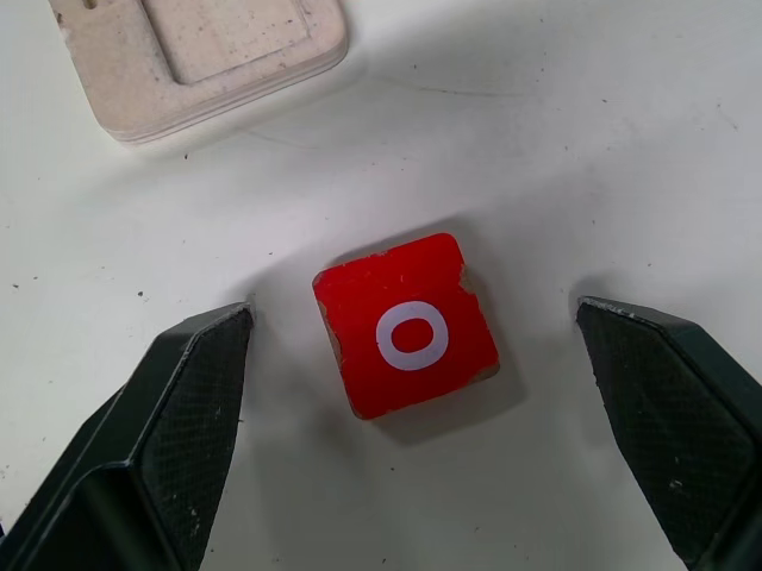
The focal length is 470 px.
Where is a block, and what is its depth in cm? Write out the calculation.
Pixel: (408, 332)
Edges: (381, 252), (430, 399)
Apparent size = sqrt((430 - 381)^2 + (399 - 252)^2) = 155 px
Actual size ≈ 3.2 cm
Depth = focal length * actual size / apparent size = 470 * 3.2 / 155 = 9.7 cm
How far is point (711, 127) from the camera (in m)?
0.119
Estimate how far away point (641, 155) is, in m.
0.117
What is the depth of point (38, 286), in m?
0.109
